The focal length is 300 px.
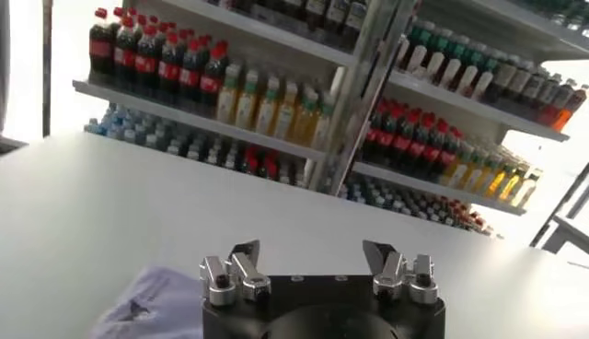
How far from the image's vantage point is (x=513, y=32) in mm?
1274

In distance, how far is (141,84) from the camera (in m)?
1.019

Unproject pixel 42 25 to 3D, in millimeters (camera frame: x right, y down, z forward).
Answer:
(-702, -415, 840)

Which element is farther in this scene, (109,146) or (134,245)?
(109,146)

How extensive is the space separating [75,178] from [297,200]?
1.151 feet

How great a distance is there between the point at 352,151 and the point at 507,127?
3.470 ft

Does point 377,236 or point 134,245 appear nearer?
point 134,245

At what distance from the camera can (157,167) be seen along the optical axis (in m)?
0.518

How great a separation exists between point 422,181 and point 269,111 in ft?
2.210

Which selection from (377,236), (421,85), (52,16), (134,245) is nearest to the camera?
(134,245)

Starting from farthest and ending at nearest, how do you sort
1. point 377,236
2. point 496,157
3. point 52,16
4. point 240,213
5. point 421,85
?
point 496,157 > point 421,85 > point 52,16 > point 377,236 > point 240,213

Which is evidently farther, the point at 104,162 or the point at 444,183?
the point at 444,183

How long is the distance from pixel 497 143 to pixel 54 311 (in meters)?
1.865

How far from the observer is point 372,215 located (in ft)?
2.049

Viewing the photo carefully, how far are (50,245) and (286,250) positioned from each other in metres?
0.273

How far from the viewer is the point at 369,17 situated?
3.379 ft

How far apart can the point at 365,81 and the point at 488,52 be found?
0.539 meters

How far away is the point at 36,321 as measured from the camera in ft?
0.799

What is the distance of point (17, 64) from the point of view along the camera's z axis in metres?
1.503

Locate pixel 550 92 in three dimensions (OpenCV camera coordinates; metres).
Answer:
(1.009, -0.321, 1.185)

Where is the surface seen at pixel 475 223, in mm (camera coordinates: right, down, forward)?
(831, 225, 1387)

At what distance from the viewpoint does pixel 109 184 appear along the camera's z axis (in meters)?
0.434

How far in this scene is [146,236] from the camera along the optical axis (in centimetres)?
36.8
